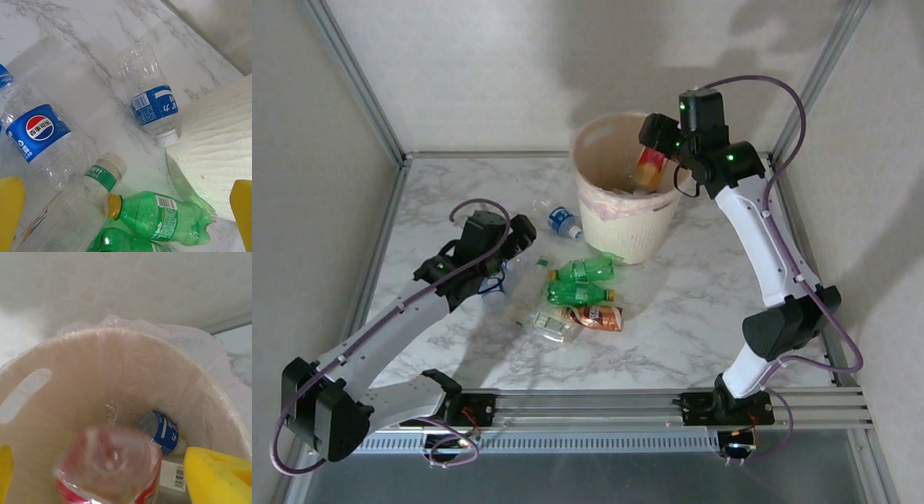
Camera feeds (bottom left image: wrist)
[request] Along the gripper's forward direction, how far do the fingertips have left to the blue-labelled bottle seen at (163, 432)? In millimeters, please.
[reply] 179
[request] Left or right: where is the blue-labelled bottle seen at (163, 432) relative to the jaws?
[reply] right
